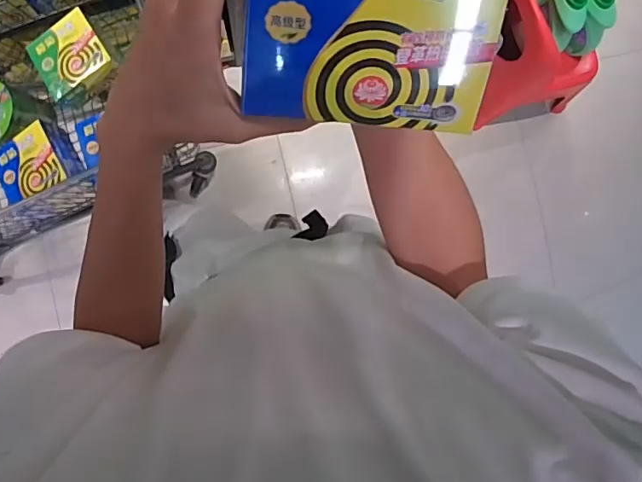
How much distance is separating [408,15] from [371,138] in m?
0.182

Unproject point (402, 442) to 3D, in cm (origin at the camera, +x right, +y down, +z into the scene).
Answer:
(4.5, 10.7, 26.1)

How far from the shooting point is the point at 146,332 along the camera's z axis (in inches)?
16.23

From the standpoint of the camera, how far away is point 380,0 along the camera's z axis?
0.235 metres

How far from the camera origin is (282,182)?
155.9 centimetres

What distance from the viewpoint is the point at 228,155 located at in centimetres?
154.0

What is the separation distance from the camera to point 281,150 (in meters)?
1.569

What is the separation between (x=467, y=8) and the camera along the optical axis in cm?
23.9

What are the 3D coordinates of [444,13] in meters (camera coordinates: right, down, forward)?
(0.065, -0.110, 0.242)

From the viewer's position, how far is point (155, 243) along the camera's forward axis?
375mm

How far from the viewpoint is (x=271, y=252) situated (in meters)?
0.514

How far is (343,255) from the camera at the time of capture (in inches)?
19.12

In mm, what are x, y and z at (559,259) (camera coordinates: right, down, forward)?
(795, 89, 1629)

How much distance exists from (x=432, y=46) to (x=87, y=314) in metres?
0.319
